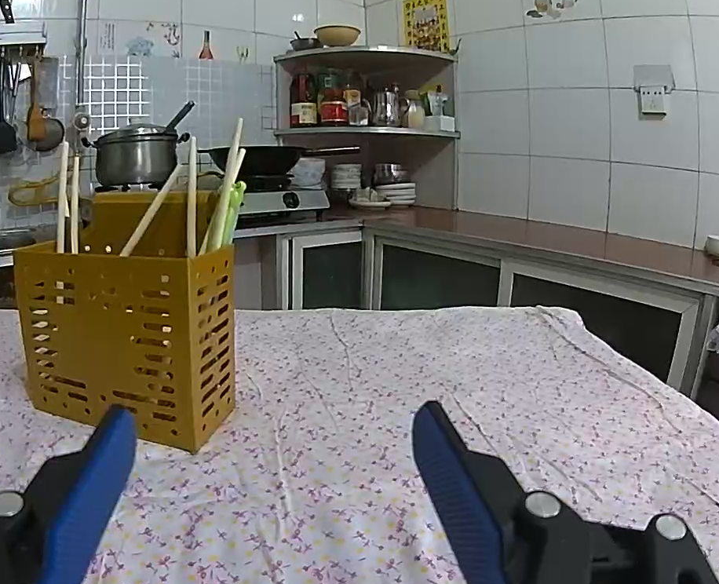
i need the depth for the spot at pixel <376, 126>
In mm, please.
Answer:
1767 mm.
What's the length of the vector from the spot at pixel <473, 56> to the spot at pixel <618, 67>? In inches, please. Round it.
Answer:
24 in.
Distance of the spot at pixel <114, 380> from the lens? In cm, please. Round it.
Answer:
29 cm.
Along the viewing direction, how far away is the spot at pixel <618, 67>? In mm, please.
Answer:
1335 mm.
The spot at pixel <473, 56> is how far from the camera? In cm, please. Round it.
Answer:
175 cm.
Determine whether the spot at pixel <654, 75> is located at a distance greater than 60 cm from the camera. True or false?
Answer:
True.
